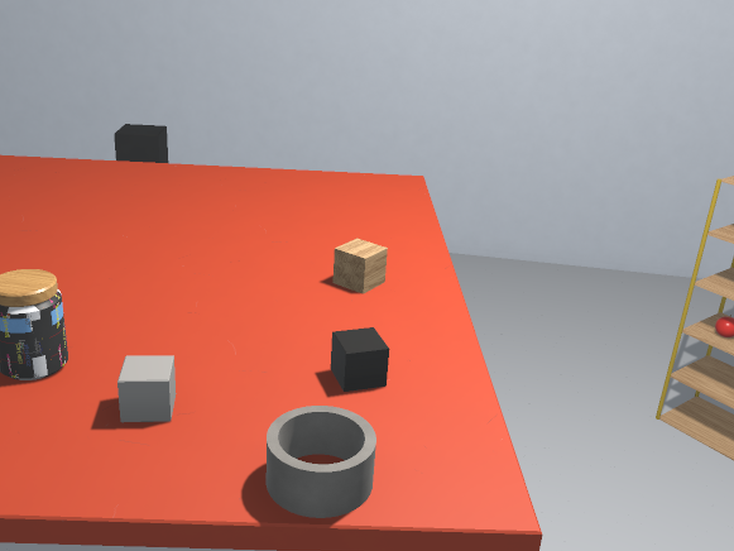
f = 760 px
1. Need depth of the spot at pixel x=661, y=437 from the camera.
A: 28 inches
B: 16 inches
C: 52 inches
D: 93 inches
D
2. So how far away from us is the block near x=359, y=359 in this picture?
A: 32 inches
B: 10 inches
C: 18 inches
A
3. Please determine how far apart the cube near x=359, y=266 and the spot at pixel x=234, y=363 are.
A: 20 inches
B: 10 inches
B
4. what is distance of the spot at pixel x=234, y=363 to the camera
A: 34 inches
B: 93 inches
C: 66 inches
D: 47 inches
A
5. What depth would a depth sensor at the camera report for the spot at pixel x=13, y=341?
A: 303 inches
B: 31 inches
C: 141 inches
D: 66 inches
B
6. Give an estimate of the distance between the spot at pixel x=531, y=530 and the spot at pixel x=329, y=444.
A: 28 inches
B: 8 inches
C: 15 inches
B
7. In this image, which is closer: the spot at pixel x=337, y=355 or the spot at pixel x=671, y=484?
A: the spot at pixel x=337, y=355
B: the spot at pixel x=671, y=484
A
